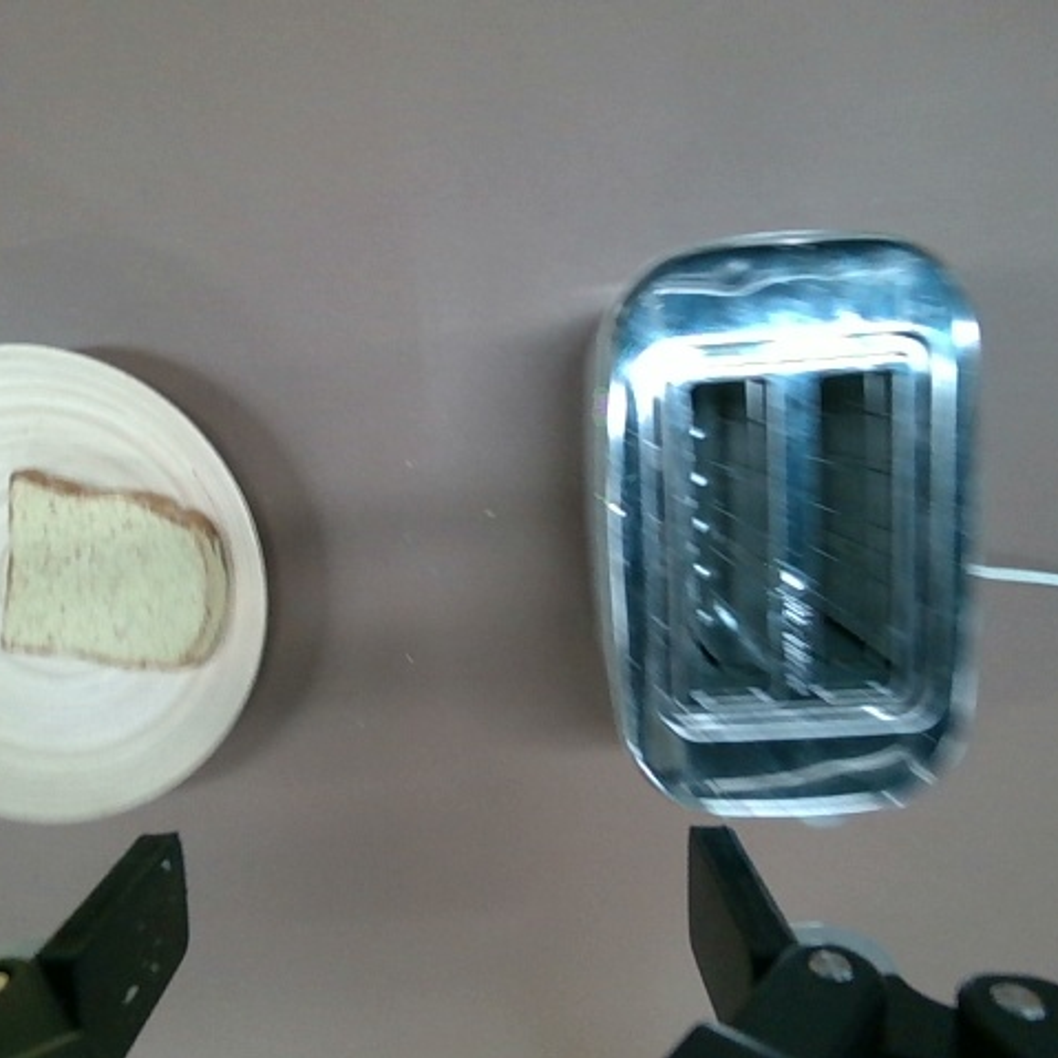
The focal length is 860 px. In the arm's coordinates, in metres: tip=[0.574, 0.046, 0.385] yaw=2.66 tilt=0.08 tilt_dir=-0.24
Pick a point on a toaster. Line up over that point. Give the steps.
Toaster: at (789, 551)
Spot straight below the gripper: (517, 544)
Error right in the picture ≈ 0.124 m
Error up in the picture ≈ 0.023 m
Picture right, in the arm's axes = (cos(yaw), sin(yaw)) = (cos(2.66), sin(2.66)) = (-0.886, 0.463)
Picture up, in the arm's axes = (-sin(yaw), cos(yaw)) = (-0.463, -0.886)
Move = error right · picture right + error up · picture up = 0.124 · (-0.886, 0.463) + 0.023 · (-0.463, -0.886) = (-0.121, 0.037) m
New position = tip + move = (0.574, 0.046) + (-0.121, 0.037) = (0.453, 0.083) m
Distance to move = √((-0.121)² + 0.037²) = 0.127 m
Lined up before the move (within 0.02 m)? 0.127 ≥ 0.02, so no
